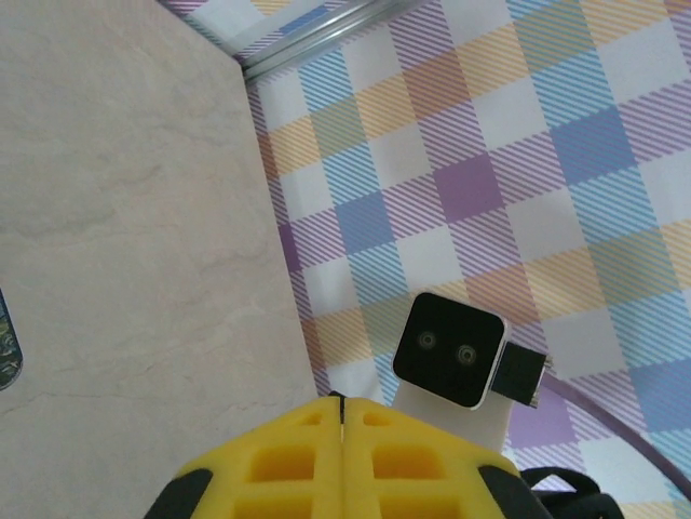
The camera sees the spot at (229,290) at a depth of 53 cm.
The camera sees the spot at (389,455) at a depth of 7 cm.
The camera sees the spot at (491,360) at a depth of 18 cm.
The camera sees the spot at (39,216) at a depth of 33 cm.
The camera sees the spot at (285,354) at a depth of 60 cm.
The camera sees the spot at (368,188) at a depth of 72 cm.
